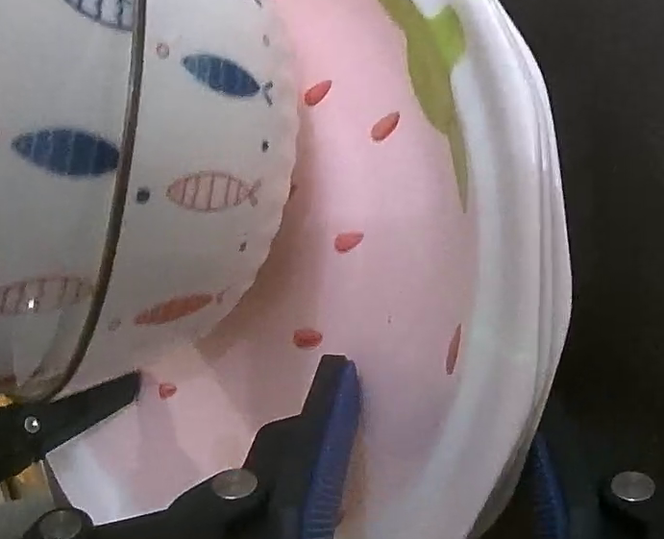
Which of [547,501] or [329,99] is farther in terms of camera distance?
[329,99]

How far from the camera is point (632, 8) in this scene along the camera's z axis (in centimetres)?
9.9

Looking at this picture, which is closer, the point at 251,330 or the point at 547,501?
the point at 547,501

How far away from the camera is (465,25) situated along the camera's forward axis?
0.082 metres

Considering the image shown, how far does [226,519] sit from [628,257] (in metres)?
0.087

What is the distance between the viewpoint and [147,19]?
0.076 meters

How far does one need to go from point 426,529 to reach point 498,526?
4.3cm

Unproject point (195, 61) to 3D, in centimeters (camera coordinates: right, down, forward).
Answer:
(-2.1, -3.1, 8.4)

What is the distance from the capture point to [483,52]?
0.266ft

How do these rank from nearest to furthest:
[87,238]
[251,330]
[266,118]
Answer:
[87,238]
[266,118]
[251,330]

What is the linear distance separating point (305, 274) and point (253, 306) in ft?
0.064

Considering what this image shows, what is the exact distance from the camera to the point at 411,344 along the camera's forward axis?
0.388 feet

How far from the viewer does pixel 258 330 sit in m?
0.150

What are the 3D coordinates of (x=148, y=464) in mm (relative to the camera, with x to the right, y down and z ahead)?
(-61, 64, 180)

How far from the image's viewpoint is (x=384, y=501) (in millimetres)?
113

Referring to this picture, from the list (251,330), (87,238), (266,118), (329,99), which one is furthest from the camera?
(251,330)

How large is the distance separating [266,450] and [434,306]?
1.72 inches

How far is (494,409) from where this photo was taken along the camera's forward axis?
3.50 inches

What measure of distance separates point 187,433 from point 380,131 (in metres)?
0.108

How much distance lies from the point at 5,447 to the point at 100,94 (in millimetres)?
119

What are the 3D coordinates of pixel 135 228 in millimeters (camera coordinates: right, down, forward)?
(-29, -6, 82)

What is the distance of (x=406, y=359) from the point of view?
0.390 feet

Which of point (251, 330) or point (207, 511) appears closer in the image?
point (207, 511)
